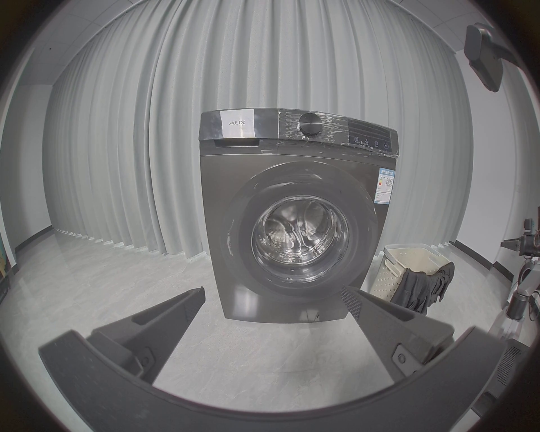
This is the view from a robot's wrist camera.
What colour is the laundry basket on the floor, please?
Cream or off-white
Identify the one closer to the camera: the grey front-loading washing machine located at (293, 214) or the surface at (175, 148).
Of the surface at (175, 148) and the grey front-loading washing machine located at (293, 214), the one nearer the lens is the grey front-loading washing machine located at (293, 214).
Okay, the surface at (379, 119) versus the surface at (387, 227): which one's closer to the camera?
Between the surface at (379, 119) and the surface at (387, 227), the one closer to the camera is the surface at (379, 119).
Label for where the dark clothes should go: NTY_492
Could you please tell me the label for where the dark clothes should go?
NTY_492
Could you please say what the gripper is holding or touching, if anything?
Nothing
the depth at the surface at (396, 219)? Measure in cm.
From where the picture was taken, the surface at (396, 219) is about 100.4 centimeters away.
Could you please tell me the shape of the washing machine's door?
Round
